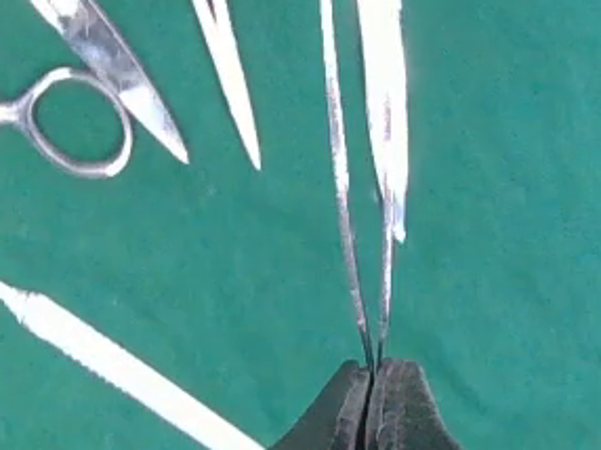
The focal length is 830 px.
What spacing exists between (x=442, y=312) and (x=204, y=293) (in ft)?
0.25

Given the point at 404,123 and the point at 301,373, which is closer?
the point at 404,123

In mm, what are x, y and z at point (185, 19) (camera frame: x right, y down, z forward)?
(-28, -51, 214)

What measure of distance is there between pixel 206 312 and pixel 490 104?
0.337 feet

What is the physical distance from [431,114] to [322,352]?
0.08m

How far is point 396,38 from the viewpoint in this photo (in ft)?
0.73

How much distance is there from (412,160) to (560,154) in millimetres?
47

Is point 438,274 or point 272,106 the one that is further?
point 438,274

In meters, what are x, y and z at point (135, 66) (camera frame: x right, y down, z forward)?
(-0.040, -0.039, 0.216)

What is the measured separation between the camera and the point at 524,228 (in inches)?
10.05

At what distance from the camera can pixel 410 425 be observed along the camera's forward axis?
105mm

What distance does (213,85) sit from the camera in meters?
0.22

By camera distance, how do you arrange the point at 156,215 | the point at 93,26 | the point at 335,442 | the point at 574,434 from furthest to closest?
the point at 574,434 → the point at 156,215 → the point at 93,26 → the point at 335,442

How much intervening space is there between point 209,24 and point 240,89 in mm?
18

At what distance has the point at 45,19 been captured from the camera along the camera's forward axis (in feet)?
0.68

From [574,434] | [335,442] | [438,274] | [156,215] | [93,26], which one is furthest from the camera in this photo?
[574,434]

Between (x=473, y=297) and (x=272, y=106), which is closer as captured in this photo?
(x=272, y=106)

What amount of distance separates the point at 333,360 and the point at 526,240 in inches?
2.86

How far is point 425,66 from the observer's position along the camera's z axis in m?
0.23

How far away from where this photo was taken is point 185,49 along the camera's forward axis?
0.22m

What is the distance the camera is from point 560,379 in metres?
0.28

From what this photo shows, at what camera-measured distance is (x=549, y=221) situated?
25.6 centimetres

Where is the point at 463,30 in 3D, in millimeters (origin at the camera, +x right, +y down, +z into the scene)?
(45, -53, 226)
